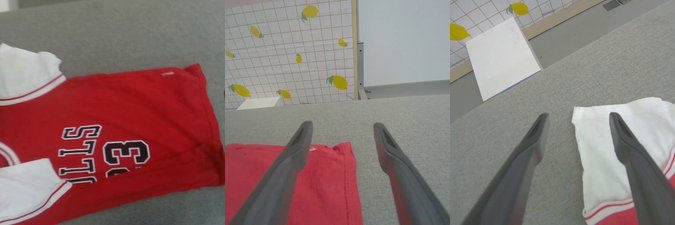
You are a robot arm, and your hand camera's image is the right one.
- How much more distant than point (545, 213) is point (568, 96)? Report lengths in metres.
- around 0.038 metres
- Distance of point (567, 138) from the lens? Report lengths in metres.
- around 0.204 metres
- what depth is point (637, 53) at
Report lengths in metres.
- around 0.219 metres
- Could you estimate how far point (590, 207) is from the camera? Report lengths in metres.
- around 0.172 metres
